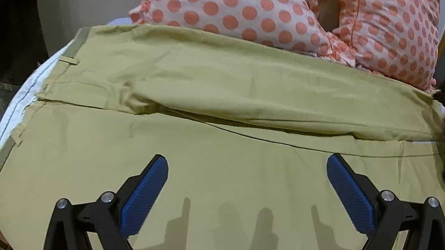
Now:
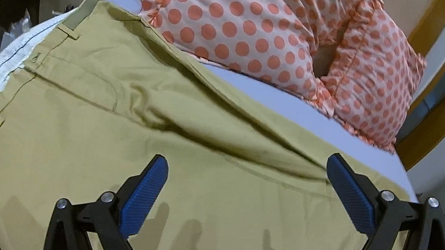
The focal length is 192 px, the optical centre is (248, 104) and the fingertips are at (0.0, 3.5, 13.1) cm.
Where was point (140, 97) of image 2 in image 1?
[129, 90]
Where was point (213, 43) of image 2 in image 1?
[200, 26]
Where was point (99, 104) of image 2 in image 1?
[93, 106]
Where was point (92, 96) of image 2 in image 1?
[88, 101]
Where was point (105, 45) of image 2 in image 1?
[100, 60]
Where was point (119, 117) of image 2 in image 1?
[110, 111]
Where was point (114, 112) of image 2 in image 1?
[106, 108]
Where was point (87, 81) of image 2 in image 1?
[84, 91]
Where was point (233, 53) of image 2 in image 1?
[222, 29]
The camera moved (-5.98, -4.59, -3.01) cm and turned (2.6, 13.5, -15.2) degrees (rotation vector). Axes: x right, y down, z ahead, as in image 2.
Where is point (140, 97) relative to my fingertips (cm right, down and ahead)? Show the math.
Same point in image 1: (129, 90)
Lens distortion: too large to triangulate
Depth: about 20.0 cm
Right of the camera: about -12.7 cm
Down from the camera: about -0.8 cm
From the fingertips = (right, down, depth) - fingertips = (-12.7, -0.8, 20.0) - (0.0, 3.5, 13.1) = (-12.7, -4.3, 6.9) cm
Between the fingers? no
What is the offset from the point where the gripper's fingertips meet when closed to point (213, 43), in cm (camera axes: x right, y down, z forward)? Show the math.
Same point in image 1: (200, 26)
Lens distortion: small
Corrected for the turn = (200, 26) rotated by (-2.6, -13.5, 15.2) degrees = (173, 14)
Disparity in x = 173 - 213 = -40 px
Pixels from centre = 173 - 248 = -75 px
Depth = (focal length * move right - pixels from centre * move ahead) / disparity = (192 * (-5.98) - (-75) * (-3.01)) / (-40) = (-1148.16 - 225.75) / (-40) = -1373.91 / (-40) = 34.3 cm
Right of the camera: about -6.6 cm
Down from the camera: about -11.3 cm
From the fingertips = (right, down, depth) - fingertips = (-6.6, -11.3, 34.3) - (0.0, 3.5, 13.1) = (-6.6, -14.8, 21.2) cm
Between the fingers? no
